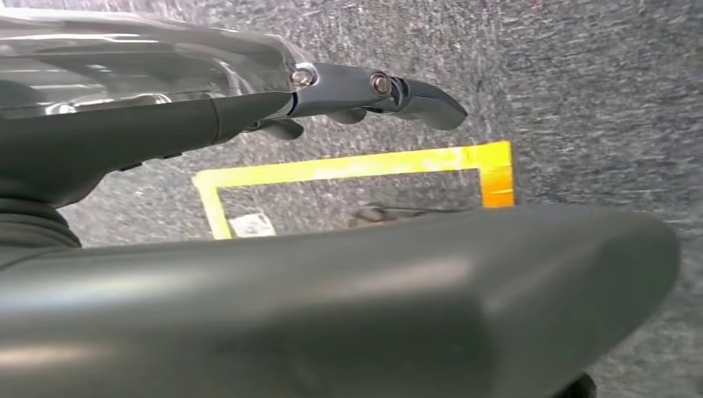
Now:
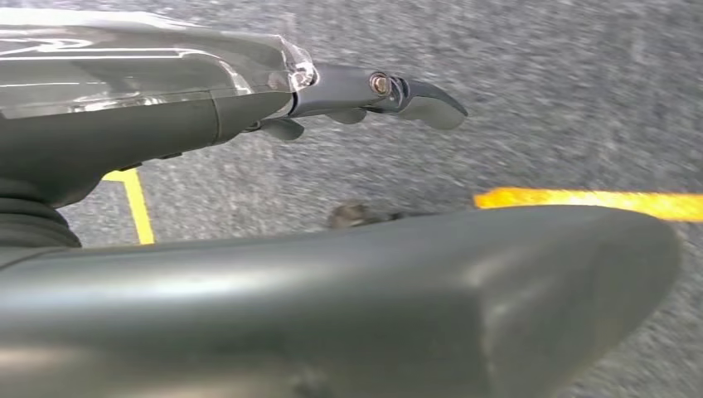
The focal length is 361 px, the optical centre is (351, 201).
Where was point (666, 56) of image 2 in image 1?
[618, 39]
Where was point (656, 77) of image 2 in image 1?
[612, 59]
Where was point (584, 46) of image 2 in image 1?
[541, 38]
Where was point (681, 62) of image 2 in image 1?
[632, 42]
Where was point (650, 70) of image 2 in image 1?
[605, 53]
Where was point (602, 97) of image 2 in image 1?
[564, 83]
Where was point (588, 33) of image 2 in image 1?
[542, 25]
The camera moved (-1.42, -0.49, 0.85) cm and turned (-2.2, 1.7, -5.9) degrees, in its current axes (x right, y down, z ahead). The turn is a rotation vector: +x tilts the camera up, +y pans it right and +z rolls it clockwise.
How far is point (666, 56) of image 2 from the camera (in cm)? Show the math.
In image 1: (618, 39)
Lens distortion: small
Without the rotation = (618, 39) rotated by (2.2, -1.7, 5.9) degrees = (622, 54)
Parallax in x = 622 - 666 = -44 px
Pixels from centre = 622 - 351 = 271 px
Depth = (focal length * move right - pixels from centre * move ahead) / parallax = (361 * (-1.42) - 271 * 0.85) / (-44) = (-512.62 - 230.35) / (-44) = -742.97 / (-44) = 16.9 cm
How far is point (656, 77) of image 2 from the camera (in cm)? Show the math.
In image 1: (612, 59)
Lens distortion: small
Without the rotation = (612, 59) rotated by (2.2, -1.7, 5.9) degrees = (613, 73)
Parallax in x = 613 - 656 = -43 px
Pixels from centre = 613 - 351 = 262 px
Depth = (focal length * move right - pixels from centre * move ahead) / parallax = (361 * (-1.42) - 262 * 0.85) / (-43) = (-512.62 - 222.7) / (-43) = -735.32 / (-43) = 17.1 cm
